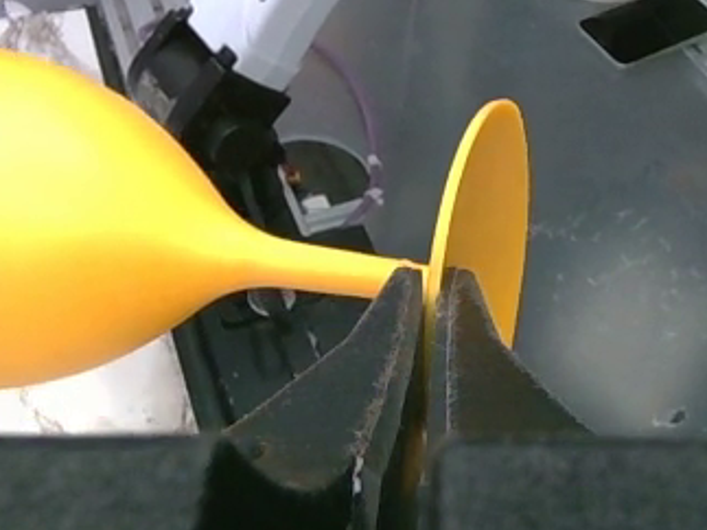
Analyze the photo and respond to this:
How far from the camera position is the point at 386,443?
0.263 feet

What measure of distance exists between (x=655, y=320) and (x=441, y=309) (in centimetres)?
51.4

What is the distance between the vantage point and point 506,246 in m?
0.19

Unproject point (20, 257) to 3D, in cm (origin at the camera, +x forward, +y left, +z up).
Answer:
(17.3, 6.3, 0.2)

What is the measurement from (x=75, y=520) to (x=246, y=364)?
528 mm

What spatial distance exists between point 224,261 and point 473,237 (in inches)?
2.02

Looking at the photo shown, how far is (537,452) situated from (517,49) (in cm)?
77.7

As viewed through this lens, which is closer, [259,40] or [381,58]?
[259,40]

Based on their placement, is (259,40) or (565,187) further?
(565,187)

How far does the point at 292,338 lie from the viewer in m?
0.57

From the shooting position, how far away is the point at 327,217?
2.068 ft

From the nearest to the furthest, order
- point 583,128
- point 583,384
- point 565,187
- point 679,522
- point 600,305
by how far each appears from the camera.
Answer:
point 679,522
point 583,384
point 600,305
point 565,187
point 583,128

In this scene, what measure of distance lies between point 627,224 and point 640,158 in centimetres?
7.8

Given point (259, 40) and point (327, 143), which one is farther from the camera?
point (327, 143)

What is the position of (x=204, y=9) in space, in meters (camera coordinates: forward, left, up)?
(0.508, 0.087, 0.150)

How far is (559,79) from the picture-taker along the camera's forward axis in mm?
746

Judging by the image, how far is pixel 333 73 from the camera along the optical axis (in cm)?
72.9

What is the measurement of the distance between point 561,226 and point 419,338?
1.796 ft

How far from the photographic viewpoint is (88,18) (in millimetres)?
752

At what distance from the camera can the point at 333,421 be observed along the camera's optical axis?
86 millimetres

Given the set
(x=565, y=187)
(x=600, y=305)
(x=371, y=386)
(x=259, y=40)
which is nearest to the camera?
(x=371, y=386)

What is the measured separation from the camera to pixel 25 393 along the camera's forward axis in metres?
0.54

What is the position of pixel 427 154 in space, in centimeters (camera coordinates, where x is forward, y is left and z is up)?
(67.7, -6.0, 8.8)
